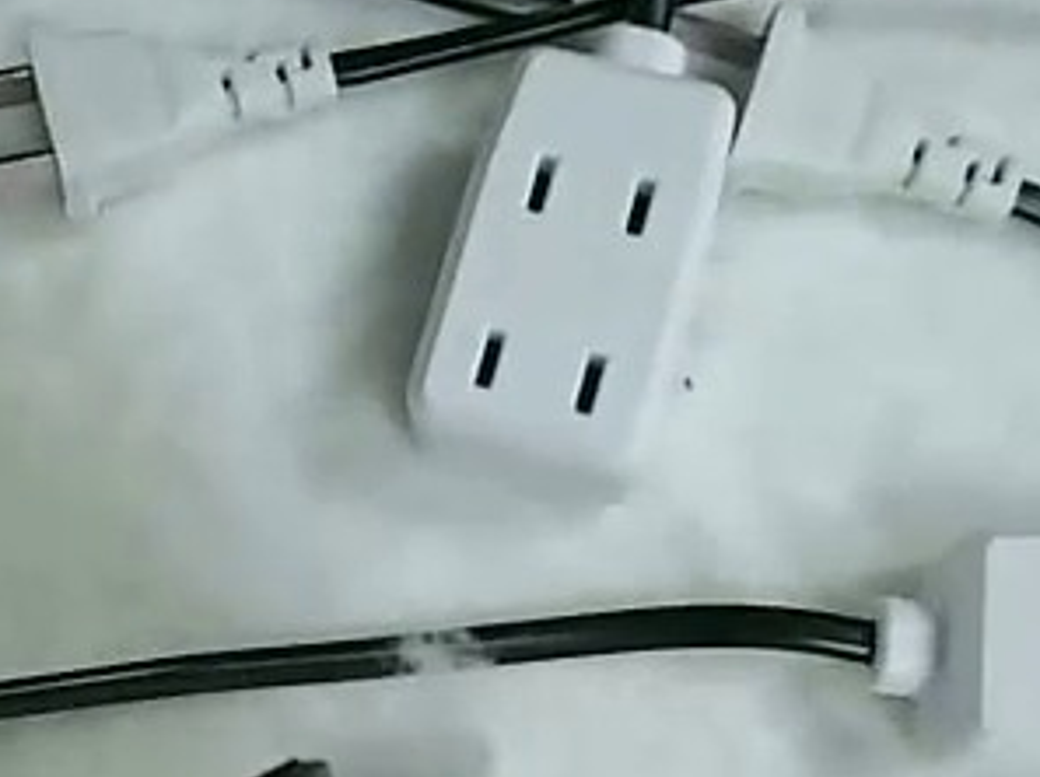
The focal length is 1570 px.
Question: How wide is the white plastic outlet block, for grasping purposes in meters? Use a full sentence.
Answer: The width across the white plastic outlet block works out to 0.028 meters.

Question: how far is the white two-prong plugs at (x=113, y=117) from the white plastic outlet block at (x=569, y=260) in real life
I need it in meters. Use a full sentence.
Answer: The distance of the white plastic outlet block from the white two-prong plugs is about 0.063 meters.

Question: How long is the white plastic outlet block at its longest point in meters? Use a full sentence.
Answer: The overall length of the white plastic outlet block works out to 0.049 meters.

